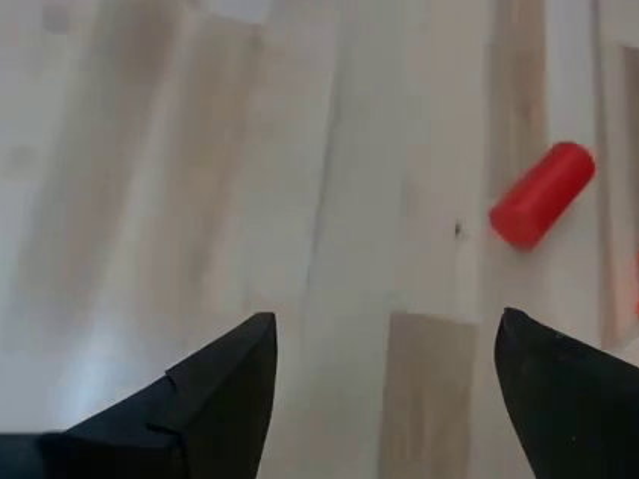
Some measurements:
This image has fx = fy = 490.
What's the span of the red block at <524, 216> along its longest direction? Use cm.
6.6cm.
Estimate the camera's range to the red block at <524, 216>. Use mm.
250mm.
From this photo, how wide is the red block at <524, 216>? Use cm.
2.8cm.
